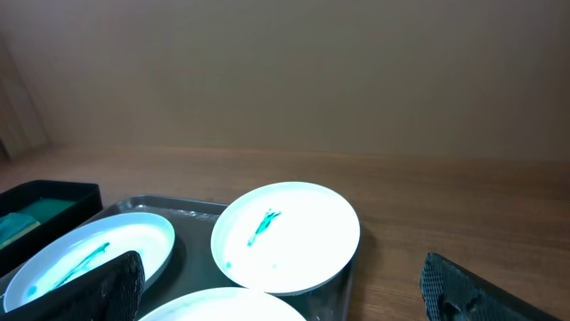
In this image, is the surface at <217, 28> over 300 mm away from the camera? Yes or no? yes
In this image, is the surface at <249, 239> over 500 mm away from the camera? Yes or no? no
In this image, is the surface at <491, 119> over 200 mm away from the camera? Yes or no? yes
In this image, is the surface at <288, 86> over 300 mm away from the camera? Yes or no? yes
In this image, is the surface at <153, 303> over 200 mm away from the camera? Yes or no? yes
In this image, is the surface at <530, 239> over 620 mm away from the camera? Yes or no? no
